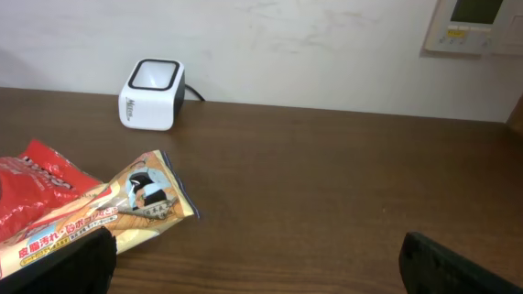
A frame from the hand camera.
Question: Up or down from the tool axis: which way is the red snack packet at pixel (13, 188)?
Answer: Down.

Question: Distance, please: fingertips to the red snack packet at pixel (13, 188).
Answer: 11.5 in.

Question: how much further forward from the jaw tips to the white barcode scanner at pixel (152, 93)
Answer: 15.4 in.

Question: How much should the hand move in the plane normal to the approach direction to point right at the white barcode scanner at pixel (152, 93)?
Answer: Left by 6.7 in; down by 2.6 in.

